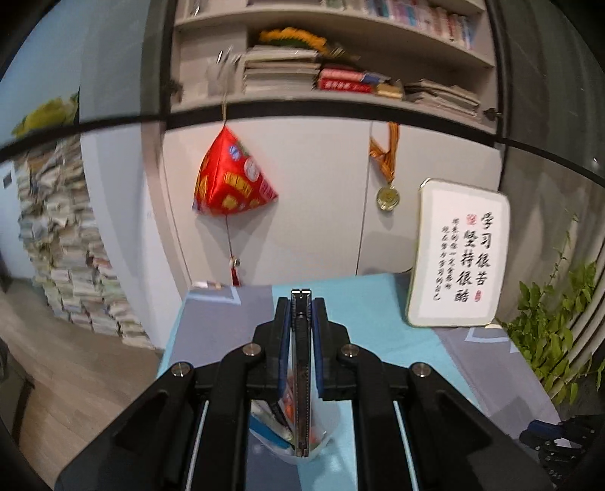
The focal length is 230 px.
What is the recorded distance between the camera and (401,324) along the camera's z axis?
347 millimetres

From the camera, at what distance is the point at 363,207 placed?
0.600m

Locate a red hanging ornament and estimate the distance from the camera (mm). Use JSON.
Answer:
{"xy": [231, 181], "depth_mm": 403}

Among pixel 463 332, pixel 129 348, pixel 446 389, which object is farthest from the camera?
pixel 129 348

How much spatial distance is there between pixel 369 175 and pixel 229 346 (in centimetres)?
49.9

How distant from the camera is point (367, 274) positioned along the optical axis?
0.712 m

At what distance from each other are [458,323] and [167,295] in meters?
0.742

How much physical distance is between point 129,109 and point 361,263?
28.79 inches

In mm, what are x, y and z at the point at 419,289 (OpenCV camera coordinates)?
(183, 67, 332)

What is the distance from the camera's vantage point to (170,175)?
0.500m

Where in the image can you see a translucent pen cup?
[291,434]

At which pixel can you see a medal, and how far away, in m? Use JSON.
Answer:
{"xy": [388, 196], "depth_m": 0.579}

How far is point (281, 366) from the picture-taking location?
69 mm

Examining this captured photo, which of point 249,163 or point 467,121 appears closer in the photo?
point 249,163

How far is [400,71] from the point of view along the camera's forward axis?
0.628 meters

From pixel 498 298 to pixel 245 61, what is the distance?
0.779 meters

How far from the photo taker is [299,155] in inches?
20.37

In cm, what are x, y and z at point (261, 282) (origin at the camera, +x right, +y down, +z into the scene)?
(-12.9, 10.8, 68.7)

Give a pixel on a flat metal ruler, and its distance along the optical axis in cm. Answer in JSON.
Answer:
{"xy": [303, 378], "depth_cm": 10.9}

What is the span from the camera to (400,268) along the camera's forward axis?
71.7cm

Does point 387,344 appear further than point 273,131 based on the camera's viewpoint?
No
